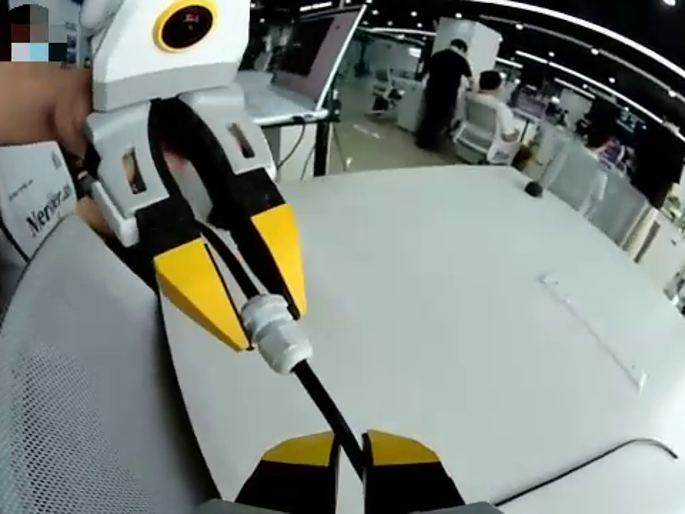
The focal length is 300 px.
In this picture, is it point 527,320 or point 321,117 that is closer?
point 527,320

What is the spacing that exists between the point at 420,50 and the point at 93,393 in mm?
5759

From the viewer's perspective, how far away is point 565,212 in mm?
790

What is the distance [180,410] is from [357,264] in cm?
29.5

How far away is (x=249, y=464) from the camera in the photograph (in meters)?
0.202

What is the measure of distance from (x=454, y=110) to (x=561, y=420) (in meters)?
3.492

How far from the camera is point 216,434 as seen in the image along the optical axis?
0.715 ft

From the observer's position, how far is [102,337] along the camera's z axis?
0.702 feet

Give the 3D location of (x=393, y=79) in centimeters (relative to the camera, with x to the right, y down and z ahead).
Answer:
(69.2, -248.5, 365.0)

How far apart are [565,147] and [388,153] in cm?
222.6

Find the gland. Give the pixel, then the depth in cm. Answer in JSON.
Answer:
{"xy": [276, 333], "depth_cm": 11.0}

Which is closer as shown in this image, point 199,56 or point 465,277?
point 199,56

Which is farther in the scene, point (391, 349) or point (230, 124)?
point (391, 349)

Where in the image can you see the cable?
[327,404]

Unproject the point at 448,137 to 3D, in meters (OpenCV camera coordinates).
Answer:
(1.221, -1.405, 3.180)

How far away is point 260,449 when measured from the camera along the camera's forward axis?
0.707 ft

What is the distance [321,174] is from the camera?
786 millimetres

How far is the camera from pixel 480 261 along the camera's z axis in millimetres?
477

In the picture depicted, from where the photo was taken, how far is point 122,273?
0.952 ft
